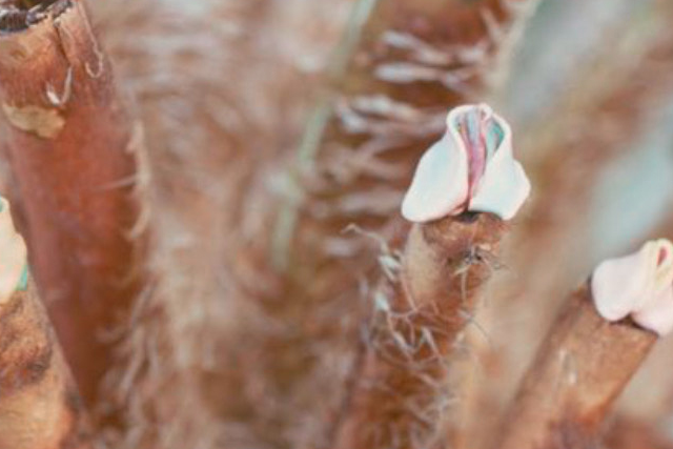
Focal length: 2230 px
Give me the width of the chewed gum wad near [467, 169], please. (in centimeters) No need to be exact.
2
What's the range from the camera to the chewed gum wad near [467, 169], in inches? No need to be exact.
12
